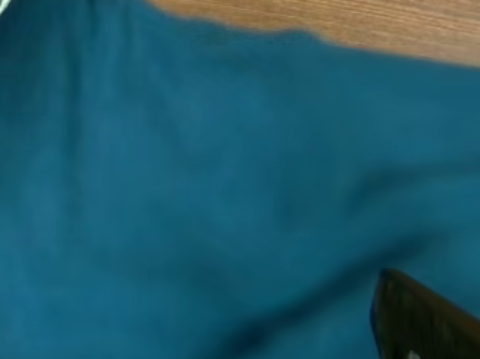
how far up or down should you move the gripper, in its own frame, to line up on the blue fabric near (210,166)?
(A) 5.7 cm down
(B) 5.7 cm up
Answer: A
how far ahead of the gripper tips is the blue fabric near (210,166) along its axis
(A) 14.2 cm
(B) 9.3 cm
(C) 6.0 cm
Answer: A
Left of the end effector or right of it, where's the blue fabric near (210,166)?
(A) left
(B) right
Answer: B
